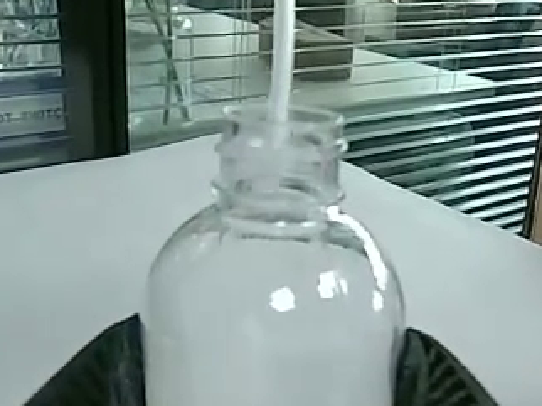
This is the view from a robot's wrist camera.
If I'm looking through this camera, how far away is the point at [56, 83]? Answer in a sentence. That's 775 mm.
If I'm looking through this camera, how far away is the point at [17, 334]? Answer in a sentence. That's 416 mm.
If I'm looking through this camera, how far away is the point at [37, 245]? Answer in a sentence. That's 516 mm.
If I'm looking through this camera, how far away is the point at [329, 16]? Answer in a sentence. That's 1038 mm.
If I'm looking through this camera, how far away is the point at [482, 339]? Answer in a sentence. That's 444 mm.
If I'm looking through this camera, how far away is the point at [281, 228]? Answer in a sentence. That's 123 mm.
